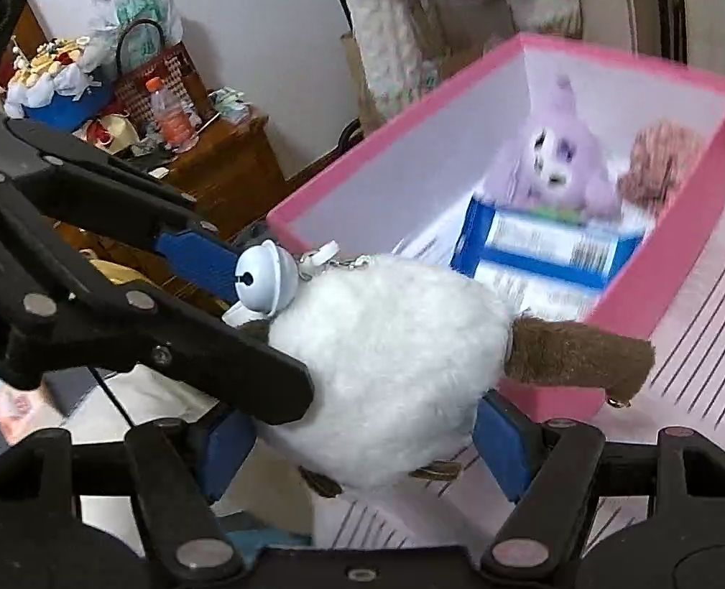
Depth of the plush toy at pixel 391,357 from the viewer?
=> 13cm
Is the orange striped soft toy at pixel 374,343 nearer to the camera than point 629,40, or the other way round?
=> I can't see the orange striped soft toy here.
